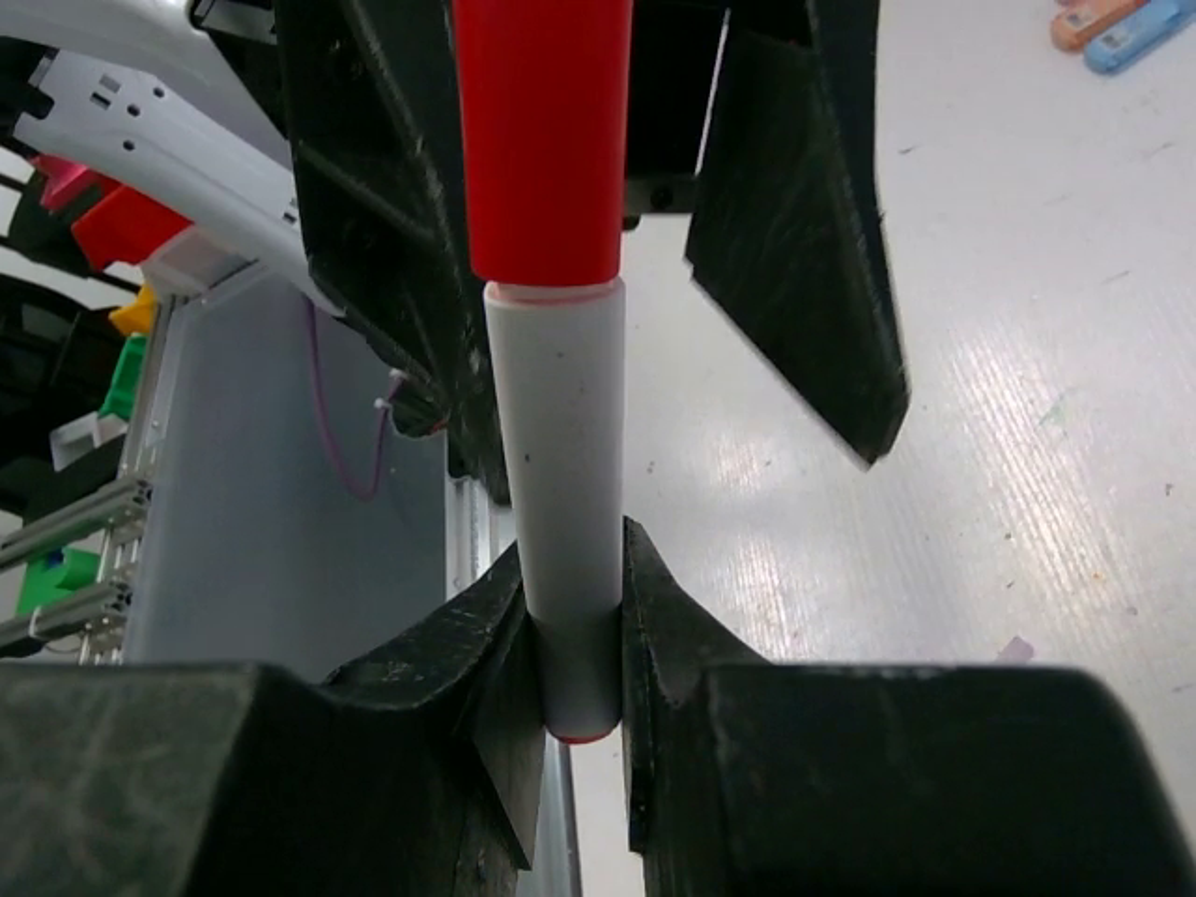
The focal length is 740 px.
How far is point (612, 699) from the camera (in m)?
0.115
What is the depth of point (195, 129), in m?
0.406
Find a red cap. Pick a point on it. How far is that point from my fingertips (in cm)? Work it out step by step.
Where the fingertips would meet: at (586, 536), depth ≈ 14.9 cm
Red cap: at (542, 64), depth ≈ 6.0 cm
Ahead = object depth - fingertip depth = 6.0 - 14.9 = -8.9 cm
Right of the fingertips ≈ 0.0 cm
Down from the fingertips ≈ -5.0 cm
Straight-line distance = √(ahead² + right² + down²) = √((-8.9)² + 0.0² + (-5.0)²) = 10.2 cm
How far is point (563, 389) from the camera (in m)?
0.080
